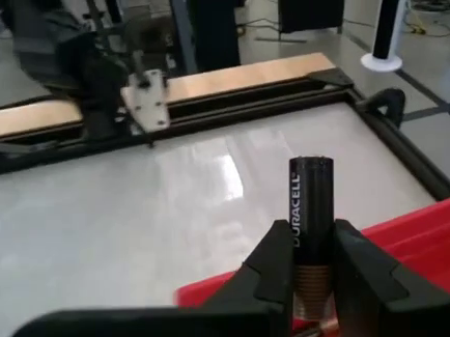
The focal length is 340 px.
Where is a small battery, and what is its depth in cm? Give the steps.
Position in the image: (311, 169)
Edge pixels: (311, 157), (311, 319)
Apparent span = 319 - 157 = 162 px
True span ≈ 4.6 cm
Depth = focal length * true span / apparent span = 340 * 4.6 / 162 = 9.7 cm
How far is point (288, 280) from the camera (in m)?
0.070
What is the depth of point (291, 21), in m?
2.525
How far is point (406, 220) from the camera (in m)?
0.241
